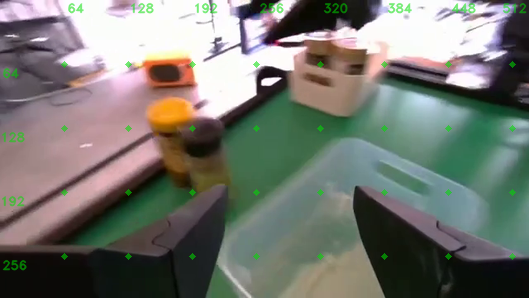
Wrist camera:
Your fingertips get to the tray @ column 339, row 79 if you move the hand 10.5 centimetres right, 1.9 centimetres up and 34.7 centimetres forward.
